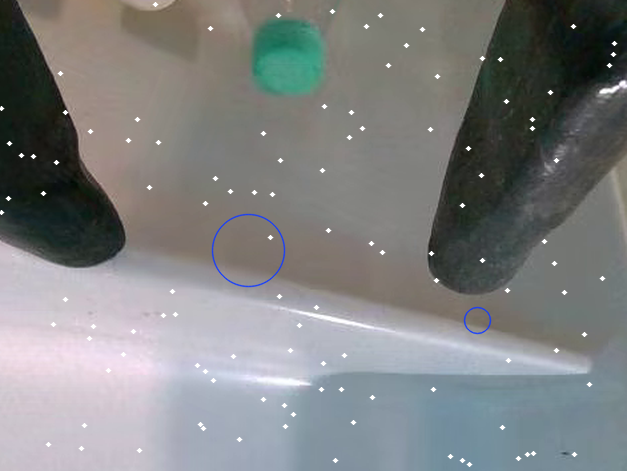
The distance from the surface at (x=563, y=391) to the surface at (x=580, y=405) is 0.9 cm.
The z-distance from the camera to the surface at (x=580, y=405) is 22.9 cm.
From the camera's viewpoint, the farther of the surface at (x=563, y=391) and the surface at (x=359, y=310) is the surface at (x=563, y=391).
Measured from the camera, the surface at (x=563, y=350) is 22.5 cm away.
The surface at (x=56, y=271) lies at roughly 10.9 cm from the camera.
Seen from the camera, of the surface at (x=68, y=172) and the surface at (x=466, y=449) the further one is the surface at (x=466, y=449).
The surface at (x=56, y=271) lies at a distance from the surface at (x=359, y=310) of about 8.1 cm.
